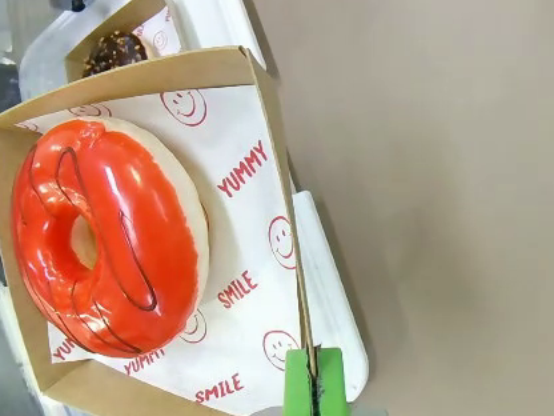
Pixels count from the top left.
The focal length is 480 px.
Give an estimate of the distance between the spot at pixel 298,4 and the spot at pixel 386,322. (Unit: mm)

266

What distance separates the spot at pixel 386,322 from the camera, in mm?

372

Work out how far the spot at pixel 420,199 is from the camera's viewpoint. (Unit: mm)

348

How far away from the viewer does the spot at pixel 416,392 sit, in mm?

367

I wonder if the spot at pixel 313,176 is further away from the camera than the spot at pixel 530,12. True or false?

true

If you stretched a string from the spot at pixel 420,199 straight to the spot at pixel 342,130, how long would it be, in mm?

80

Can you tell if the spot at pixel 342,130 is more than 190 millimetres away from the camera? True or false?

true

